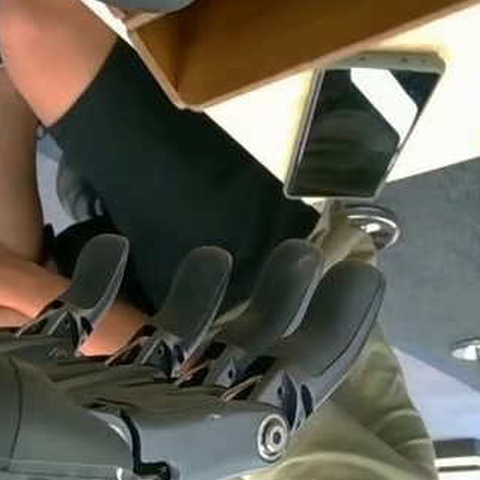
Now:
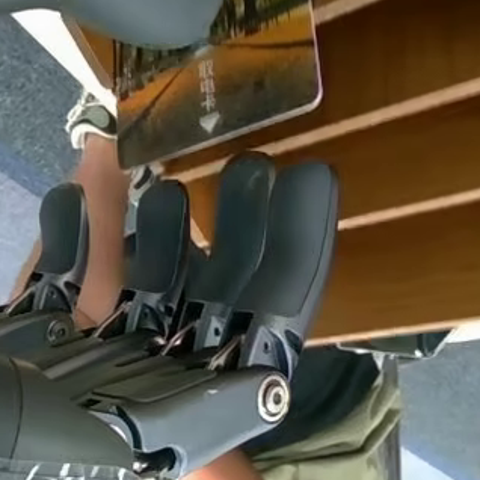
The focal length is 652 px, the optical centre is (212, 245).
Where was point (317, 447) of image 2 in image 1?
hidden
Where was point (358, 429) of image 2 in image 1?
hidden
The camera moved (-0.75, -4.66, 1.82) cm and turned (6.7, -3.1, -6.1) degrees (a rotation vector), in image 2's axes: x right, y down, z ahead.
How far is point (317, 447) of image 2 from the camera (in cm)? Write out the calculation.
Same point in image 1: hidden, so can't triangulate
Depth by eye: about 73.4 cm
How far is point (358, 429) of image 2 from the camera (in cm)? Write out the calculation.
Same point in image 1: hidden, so can't triangulate
Depth by eye: about 73.8 cm
